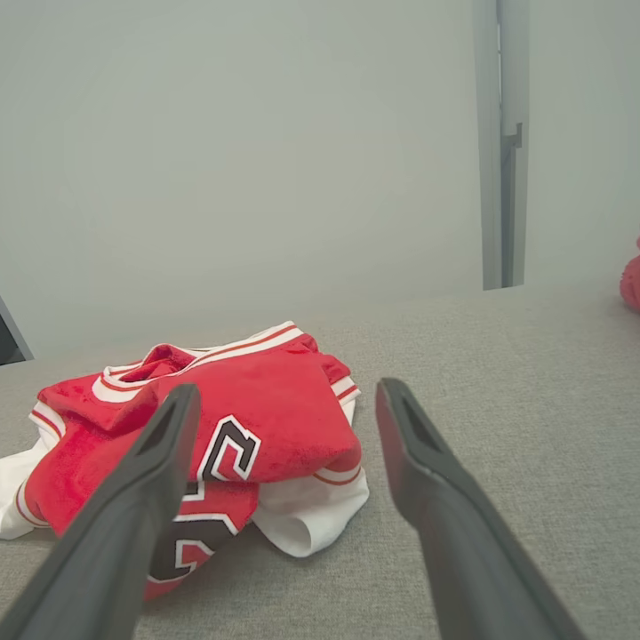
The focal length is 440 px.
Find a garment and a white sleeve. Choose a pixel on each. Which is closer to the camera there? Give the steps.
Garment: at (276, 472), depth ~ 19.3 cm
White sleeve: at (308, 505), depth ~ 22.7 cm
Comparison: 19.3 < 22.7
Answer: garment
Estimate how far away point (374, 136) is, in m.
0.674
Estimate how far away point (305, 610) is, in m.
0.203
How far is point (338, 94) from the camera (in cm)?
65.6
